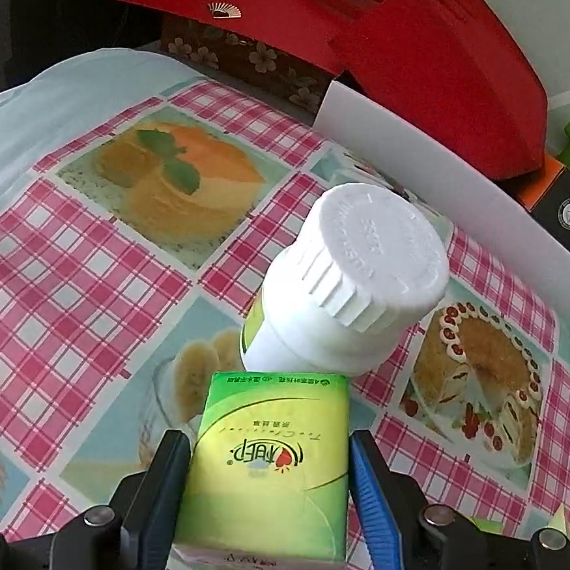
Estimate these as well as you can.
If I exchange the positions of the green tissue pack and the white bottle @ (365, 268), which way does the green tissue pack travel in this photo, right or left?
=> Right.
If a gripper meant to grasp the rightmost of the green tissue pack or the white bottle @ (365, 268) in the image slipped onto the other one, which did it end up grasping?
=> The green tissue pack.
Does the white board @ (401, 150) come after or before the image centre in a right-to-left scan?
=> Before.
